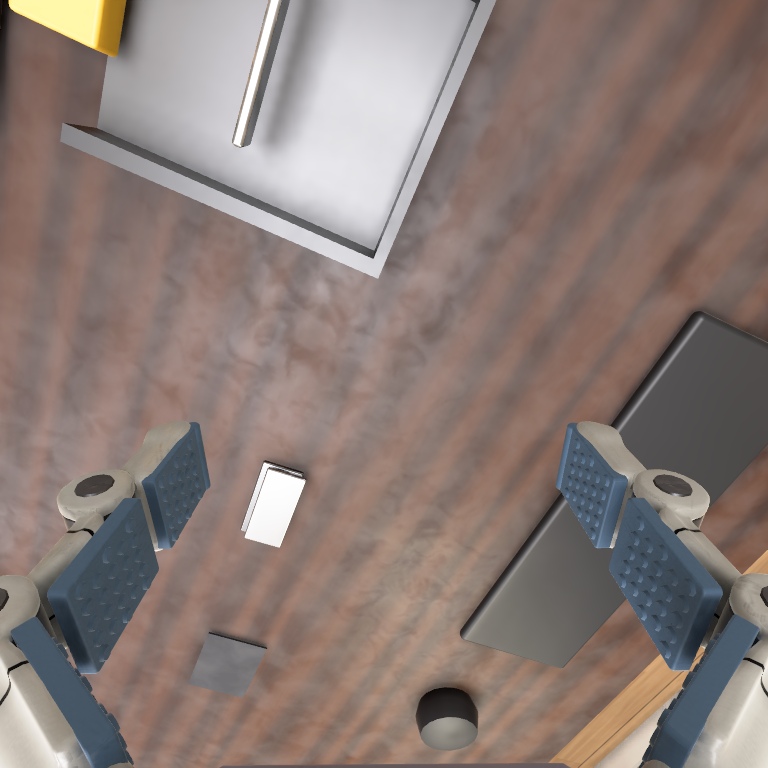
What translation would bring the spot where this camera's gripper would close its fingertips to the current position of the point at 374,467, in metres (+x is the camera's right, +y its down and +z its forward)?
(-0.009, 0.059, 0.299)

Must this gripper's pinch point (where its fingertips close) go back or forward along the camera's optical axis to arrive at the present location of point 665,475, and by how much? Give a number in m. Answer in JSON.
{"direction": "back", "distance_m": 0.031}

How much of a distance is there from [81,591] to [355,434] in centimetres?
34.2

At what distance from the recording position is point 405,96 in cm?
30.4

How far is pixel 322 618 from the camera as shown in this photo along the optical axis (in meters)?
0.524

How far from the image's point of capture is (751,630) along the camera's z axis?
0.239 ft

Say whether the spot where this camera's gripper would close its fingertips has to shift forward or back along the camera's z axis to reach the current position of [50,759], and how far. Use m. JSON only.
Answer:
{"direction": "back", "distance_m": 0.080}

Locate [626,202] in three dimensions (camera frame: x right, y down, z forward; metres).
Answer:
(0.180, -0.135, 0.340)

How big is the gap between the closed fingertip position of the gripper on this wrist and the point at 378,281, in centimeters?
24.7

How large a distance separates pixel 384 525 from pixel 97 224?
363 millimetres

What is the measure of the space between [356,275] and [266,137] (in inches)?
4.43

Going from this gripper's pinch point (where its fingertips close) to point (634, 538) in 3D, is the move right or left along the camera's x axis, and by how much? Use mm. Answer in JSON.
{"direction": "right", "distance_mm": 54}

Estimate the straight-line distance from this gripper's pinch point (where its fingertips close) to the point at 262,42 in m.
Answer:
0.217

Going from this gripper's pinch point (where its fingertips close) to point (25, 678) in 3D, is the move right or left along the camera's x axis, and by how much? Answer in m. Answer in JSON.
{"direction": "left", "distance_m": 0.051}

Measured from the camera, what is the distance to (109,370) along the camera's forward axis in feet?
1.293

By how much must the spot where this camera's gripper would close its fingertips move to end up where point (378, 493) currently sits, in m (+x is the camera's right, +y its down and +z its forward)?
(-0.005, 0.087, 0.312)

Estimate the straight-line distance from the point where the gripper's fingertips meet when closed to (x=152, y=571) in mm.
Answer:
67

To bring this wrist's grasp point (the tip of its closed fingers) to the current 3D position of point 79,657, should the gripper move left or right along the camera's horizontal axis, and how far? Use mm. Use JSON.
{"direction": "left", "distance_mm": 57}

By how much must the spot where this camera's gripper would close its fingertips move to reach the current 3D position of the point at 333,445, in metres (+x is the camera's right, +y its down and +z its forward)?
(-0.047, 0.037, 0.288)

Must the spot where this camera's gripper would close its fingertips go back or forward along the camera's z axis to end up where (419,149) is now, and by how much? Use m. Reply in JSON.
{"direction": "forward", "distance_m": 0.146}
